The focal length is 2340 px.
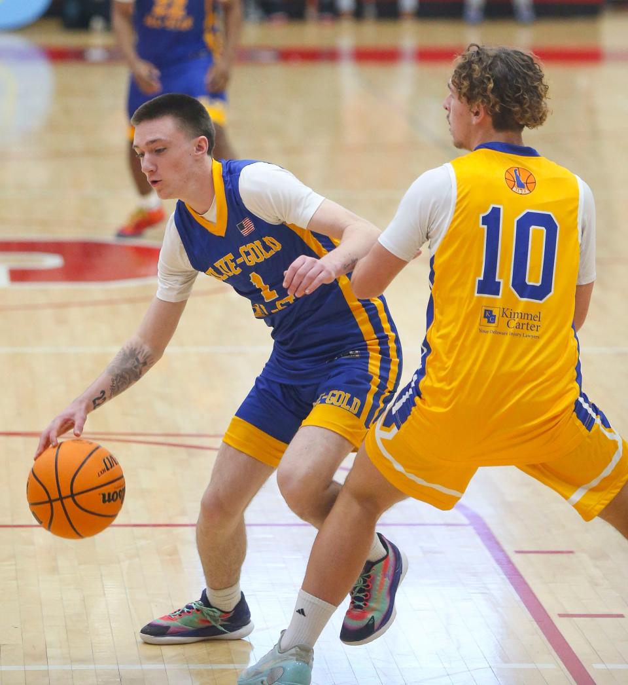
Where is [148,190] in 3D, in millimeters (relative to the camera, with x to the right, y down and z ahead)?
(-1260, -1160, 17859)

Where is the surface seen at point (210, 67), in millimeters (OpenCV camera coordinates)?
(-794, -2107, 17937)

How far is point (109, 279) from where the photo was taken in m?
16.3

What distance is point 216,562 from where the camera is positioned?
765 cm

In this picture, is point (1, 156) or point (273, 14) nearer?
point (1, 156)

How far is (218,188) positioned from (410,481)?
1.46 m

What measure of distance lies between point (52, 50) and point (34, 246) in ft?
70.8

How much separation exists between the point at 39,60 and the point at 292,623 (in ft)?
100

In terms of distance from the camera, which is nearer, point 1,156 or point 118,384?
point 118,384

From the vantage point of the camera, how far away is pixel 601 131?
26641 millimetres

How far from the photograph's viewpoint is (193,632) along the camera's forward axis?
7793 mm

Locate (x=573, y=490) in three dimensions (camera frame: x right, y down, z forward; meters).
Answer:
(0.72, 0.41, 6.46)

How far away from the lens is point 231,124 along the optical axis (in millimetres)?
26891

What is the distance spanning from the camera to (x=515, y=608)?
8.20 metres

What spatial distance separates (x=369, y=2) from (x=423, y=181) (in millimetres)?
41593

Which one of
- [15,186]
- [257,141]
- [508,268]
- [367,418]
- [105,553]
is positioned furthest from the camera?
[257,141]

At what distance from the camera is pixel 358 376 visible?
7.41 meters

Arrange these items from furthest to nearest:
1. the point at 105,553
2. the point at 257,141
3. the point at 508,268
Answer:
1. the point at 257,141
2. the point at 105,553
3. the point at 508,268

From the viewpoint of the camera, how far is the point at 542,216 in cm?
602

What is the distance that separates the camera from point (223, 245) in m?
7.46

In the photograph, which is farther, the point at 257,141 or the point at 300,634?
the point at 257,141

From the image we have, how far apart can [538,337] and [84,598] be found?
2.73 meters

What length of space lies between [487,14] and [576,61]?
10.7 m
